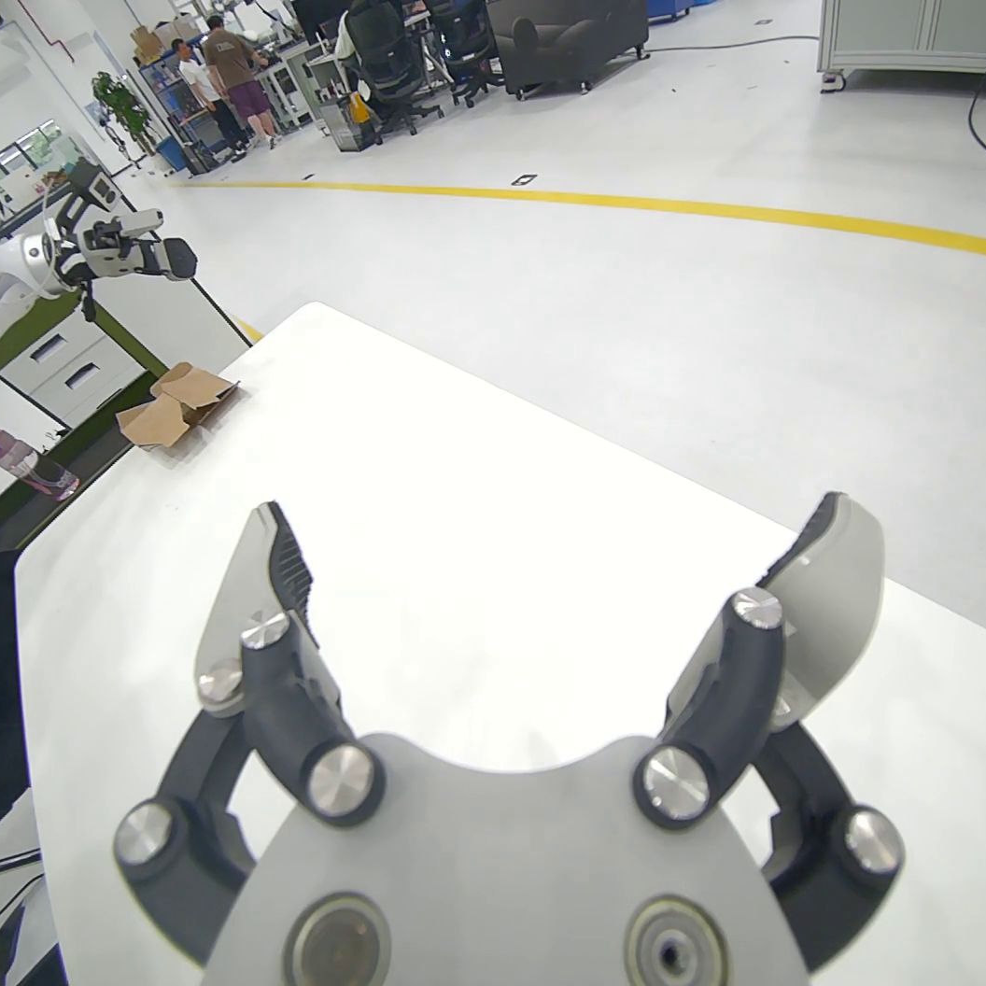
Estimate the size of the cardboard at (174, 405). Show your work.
Physical size ≈ 13.3 cm
Opposite edges: (132, 441), (211, 374)
Apparent size = √((211 - 132)² + (441 - 374)²) = 104 px
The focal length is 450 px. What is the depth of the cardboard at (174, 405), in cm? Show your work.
Depth = focal length × physical size / apparent size = 450 × 13.3 / 104 = 57.5 cm
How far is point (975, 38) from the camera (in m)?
1.347
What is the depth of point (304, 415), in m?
0.551
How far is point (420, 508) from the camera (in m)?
0.417
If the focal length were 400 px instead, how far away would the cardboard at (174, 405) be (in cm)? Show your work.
Depth = focal length × physical size / apparent size = 400 × 13.3 / 104 = 51.2 cm
